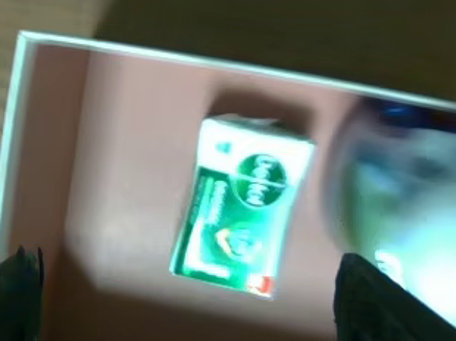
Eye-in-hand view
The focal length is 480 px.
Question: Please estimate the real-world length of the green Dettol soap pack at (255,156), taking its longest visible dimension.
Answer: close to 8.7 centimeters

